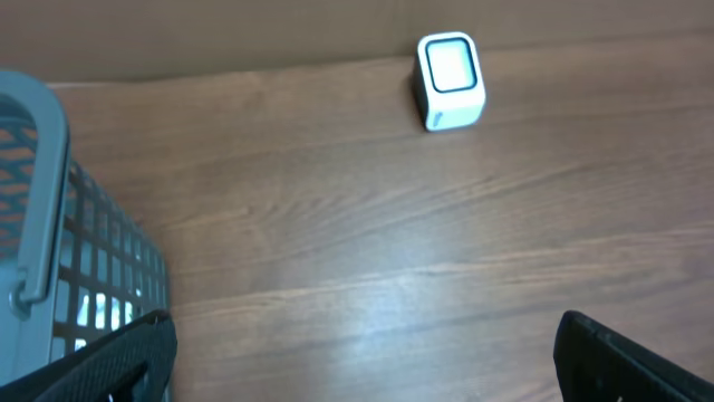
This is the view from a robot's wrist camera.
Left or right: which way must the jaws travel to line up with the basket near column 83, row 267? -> left
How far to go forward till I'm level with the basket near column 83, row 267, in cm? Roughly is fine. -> approx. 14 cm
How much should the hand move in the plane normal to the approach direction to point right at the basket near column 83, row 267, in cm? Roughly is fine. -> left: 20 cm, then down: 9 cm
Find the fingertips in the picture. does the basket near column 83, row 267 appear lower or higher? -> higher
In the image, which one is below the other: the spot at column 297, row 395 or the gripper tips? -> the spot at column 297, row 395
